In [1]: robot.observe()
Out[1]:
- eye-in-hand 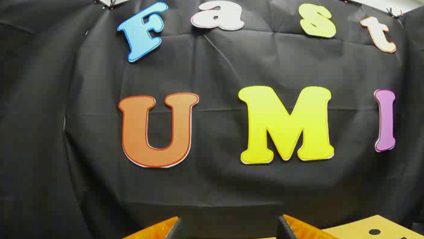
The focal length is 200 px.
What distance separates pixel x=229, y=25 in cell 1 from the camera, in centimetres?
72.0
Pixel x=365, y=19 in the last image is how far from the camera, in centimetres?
60.4
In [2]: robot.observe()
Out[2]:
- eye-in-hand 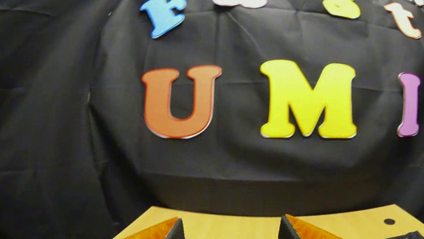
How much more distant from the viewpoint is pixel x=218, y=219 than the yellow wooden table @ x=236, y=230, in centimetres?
8.1
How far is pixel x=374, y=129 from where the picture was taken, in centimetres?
52.3
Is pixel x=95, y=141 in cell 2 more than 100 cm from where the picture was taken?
Nope
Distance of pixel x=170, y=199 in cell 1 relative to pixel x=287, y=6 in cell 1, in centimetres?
107.6
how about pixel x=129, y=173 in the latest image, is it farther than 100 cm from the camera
Nope
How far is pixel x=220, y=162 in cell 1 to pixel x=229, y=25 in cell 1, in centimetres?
61.8
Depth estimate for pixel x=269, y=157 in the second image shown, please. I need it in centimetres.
61.4
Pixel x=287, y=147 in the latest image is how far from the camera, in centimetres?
60.3
